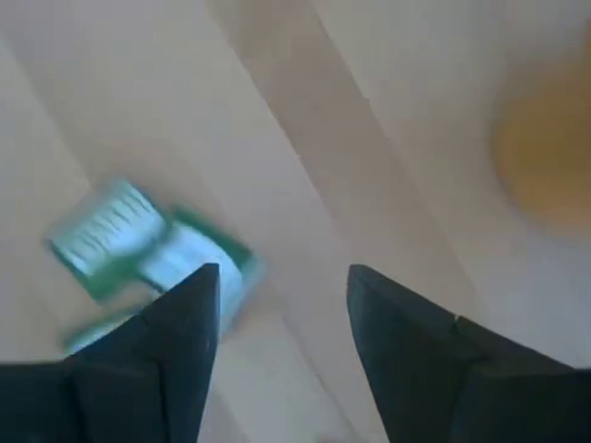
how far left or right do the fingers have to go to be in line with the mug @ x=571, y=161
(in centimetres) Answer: Something like 13.7 cm right.
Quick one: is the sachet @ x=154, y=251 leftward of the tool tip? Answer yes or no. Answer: Yes
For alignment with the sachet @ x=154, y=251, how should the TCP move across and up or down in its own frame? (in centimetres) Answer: The gripper should go 5.6 cm left and 2.4 cm down.
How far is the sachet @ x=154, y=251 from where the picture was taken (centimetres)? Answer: It's 18.7 cm away.
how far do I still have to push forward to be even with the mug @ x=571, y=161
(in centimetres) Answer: That'd be 8.5 cm.
